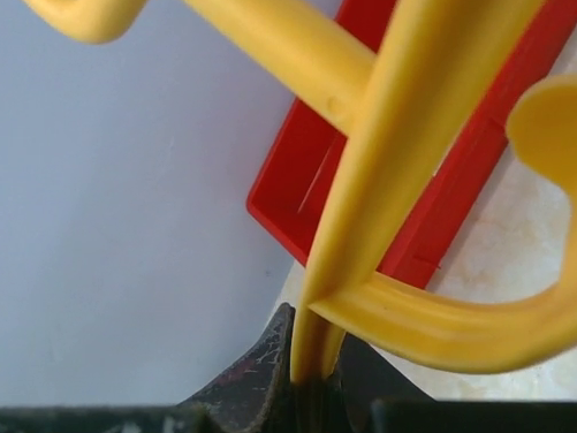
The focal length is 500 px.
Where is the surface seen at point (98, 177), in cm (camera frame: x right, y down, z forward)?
(-21.5, -4.3, 58.9)

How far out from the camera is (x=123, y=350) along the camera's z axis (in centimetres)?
67.4

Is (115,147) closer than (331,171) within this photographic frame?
Yes

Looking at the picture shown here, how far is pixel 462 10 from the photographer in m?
0.05

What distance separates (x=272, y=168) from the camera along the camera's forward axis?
668mm

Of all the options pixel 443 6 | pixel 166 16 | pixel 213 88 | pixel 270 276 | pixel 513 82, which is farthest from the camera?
pixel 270 276

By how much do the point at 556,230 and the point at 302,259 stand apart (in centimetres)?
26.4

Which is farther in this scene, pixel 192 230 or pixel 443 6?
pixel 192 230

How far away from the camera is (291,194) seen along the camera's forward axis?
2.274ft

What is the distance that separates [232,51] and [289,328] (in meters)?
0.56

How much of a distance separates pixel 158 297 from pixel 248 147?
231 mm

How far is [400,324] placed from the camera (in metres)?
0.08

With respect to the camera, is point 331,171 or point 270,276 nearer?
point 331,171

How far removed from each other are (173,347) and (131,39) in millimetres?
402

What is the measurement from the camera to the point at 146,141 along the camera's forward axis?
0.60 m

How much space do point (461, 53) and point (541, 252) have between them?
1.375 feet

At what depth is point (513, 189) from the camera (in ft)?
1.49

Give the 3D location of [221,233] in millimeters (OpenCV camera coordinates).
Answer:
(-89, 23, 689)

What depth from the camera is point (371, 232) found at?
0.07 metres

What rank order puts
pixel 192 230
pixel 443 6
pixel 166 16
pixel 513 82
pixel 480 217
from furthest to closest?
pixel 192 230 > pixel 166 16 > pixel 480 217 > pixel 513 82 > pixel 443 6

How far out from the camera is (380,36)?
0.66 meters

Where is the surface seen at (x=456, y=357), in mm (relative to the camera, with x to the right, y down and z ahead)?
(26, 22, 73)

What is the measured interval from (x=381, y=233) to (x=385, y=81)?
0.02m
